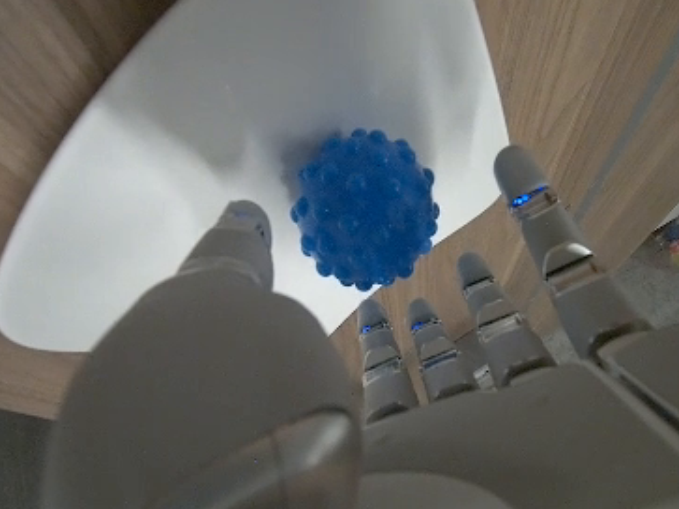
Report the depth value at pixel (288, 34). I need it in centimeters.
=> ~13.7 centimeters
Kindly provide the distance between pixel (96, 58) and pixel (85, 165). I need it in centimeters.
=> ~2.9 centimeters
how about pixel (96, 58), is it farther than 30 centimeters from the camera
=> no
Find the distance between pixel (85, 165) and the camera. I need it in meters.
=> ~0.132 meters
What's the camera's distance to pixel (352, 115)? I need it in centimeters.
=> ~17.3 centimeters
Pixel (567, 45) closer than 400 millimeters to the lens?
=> yes
